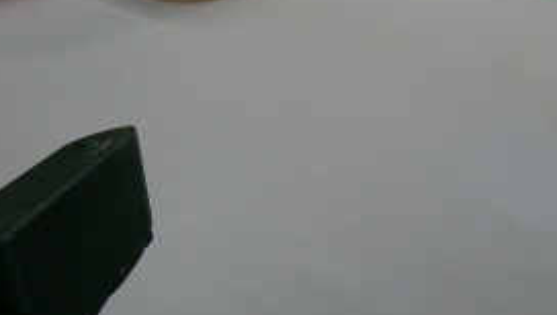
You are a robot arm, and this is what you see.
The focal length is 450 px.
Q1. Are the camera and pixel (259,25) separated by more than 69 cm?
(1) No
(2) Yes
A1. (1)

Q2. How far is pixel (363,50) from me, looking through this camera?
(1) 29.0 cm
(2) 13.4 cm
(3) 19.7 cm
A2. (1)

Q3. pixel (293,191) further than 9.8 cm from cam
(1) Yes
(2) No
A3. (1)

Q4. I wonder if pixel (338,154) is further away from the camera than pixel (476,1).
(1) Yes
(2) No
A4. (2)

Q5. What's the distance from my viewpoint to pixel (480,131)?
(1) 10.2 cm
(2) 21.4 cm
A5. (2)

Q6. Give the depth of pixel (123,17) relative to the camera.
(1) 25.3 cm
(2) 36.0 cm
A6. (2)

